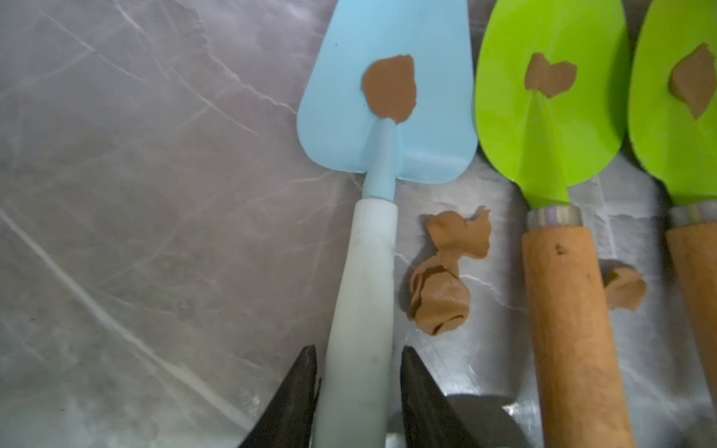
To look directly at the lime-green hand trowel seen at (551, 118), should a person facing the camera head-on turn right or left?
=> left
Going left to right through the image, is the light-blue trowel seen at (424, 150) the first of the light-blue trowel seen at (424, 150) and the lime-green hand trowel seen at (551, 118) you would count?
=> yes
